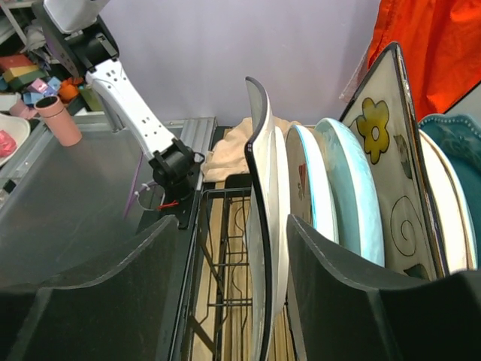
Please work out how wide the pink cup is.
Looks like 2.6 inches.

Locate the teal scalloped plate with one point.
451,151

